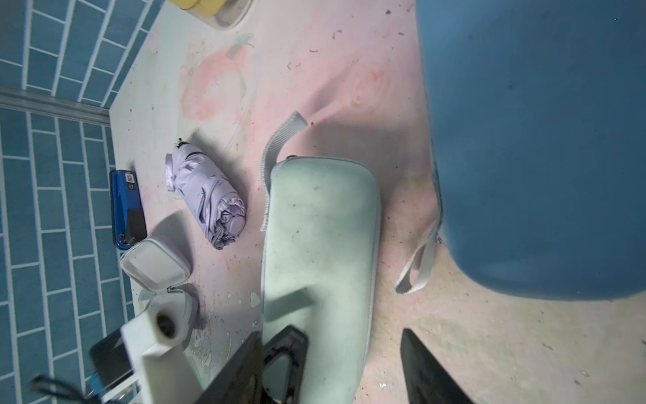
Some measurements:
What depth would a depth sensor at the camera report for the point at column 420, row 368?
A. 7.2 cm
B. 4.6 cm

A.

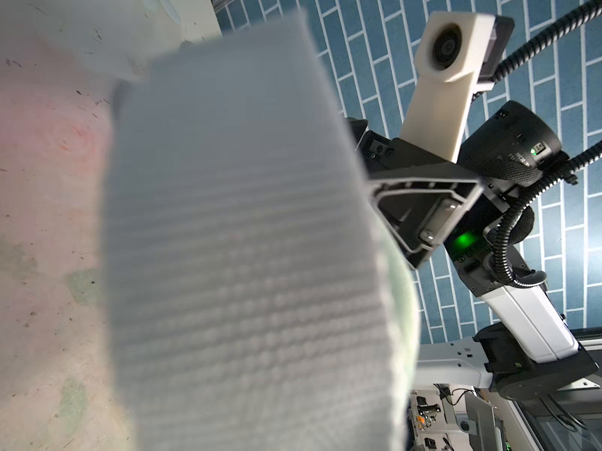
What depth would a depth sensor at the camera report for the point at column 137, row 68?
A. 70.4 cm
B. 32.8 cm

B.

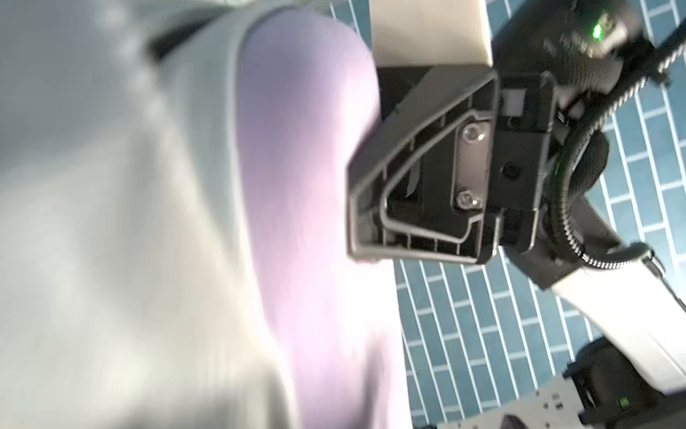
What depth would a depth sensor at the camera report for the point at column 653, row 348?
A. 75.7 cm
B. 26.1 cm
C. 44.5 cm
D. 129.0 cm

B.

